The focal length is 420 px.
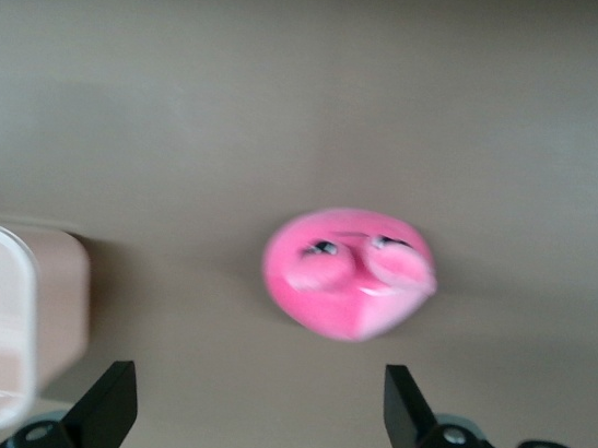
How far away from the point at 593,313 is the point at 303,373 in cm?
37.3

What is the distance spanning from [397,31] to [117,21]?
371 mm

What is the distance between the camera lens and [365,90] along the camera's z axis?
530 millimetres

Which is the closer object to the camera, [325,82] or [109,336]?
[325,82]

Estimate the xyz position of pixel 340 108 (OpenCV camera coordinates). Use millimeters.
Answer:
(52, -146, 537)

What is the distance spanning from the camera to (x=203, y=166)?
1.858 feet

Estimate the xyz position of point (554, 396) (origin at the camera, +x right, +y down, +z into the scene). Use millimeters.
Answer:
(324, 219, 538)

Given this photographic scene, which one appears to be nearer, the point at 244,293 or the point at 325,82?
the point at 325,82

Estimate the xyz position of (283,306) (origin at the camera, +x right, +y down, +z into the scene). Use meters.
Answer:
(-0.018, 0.093, 0.477)

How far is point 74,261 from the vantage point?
1.817ft

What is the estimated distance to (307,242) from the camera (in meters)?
0.415

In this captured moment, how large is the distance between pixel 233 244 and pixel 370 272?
0.782 ft

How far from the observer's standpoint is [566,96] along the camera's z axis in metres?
0.502

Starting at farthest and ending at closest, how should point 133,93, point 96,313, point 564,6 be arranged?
point 96,313 → point 133,93 → point 564,6

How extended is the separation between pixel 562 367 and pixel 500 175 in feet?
0.838

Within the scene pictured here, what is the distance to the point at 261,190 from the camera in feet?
1.837

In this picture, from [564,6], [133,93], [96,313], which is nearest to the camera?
[564,6]

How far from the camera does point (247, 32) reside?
1.777ft

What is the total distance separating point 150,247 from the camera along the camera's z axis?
1.929 ft

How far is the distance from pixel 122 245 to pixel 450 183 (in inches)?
17.71

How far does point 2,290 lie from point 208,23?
0.492 meters

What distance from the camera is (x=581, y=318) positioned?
52.5 cm

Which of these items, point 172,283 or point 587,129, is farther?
point 172,283
